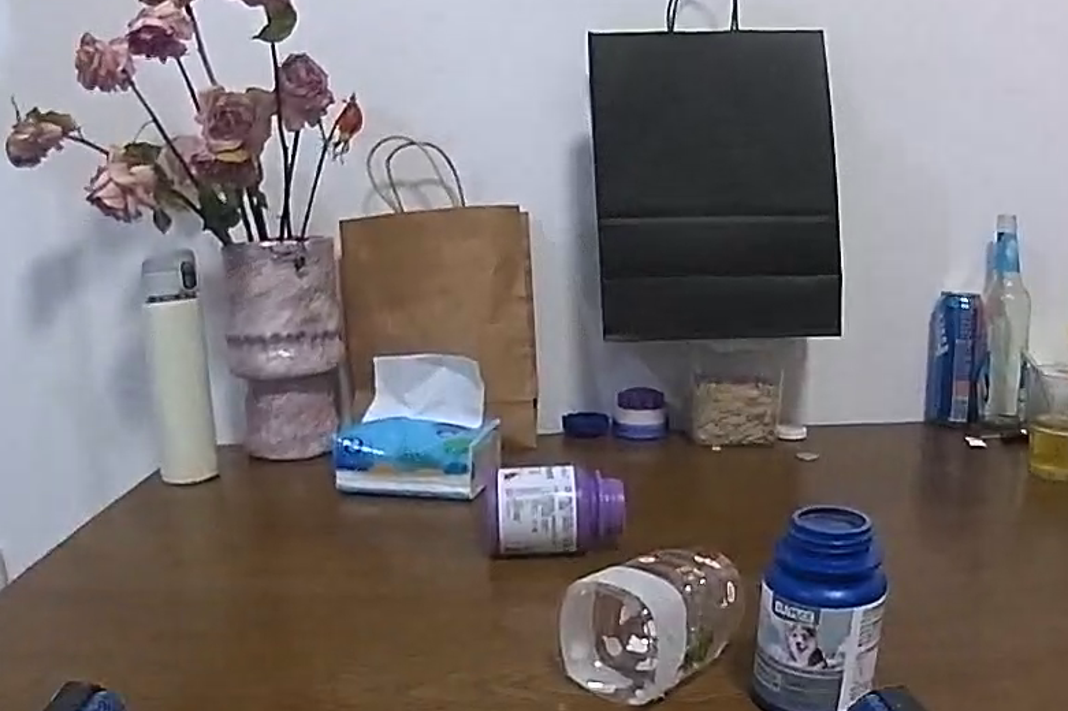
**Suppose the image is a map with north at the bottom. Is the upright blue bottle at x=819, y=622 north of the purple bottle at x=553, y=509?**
yes

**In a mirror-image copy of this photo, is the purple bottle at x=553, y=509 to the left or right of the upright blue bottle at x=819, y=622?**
right

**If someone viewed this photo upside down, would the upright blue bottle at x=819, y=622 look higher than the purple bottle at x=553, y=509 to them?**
yes

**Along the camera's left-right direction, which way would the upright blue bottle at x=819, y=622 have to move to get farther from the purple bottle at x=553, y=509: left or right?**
right

